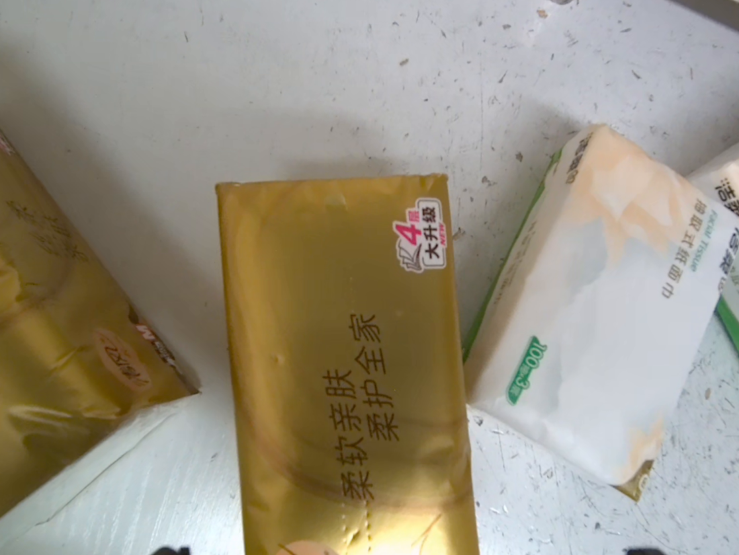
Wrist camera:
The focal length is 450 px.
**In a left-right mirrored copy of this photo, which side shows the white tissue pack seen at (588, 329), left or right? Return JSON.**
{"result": "left"}

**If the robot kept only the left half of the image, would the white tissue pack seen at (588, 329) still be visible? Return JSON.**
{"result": "no"}

